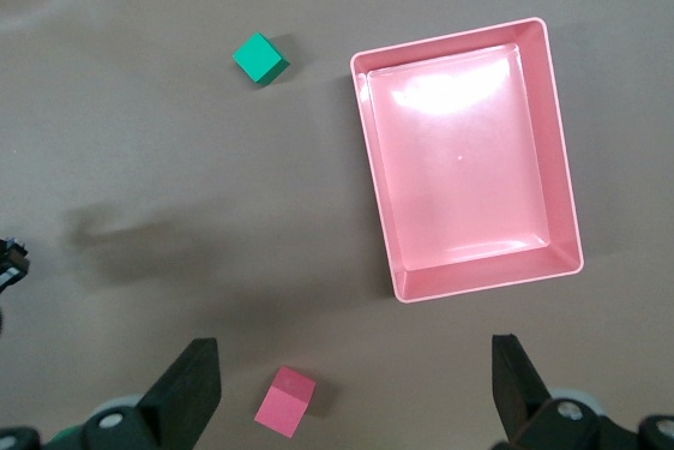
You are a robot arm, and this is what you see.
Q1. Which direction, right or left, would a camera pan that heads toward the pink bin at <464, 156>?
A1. Right.

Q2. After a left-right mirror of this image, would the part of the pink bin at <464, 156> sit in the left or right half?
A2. Left.

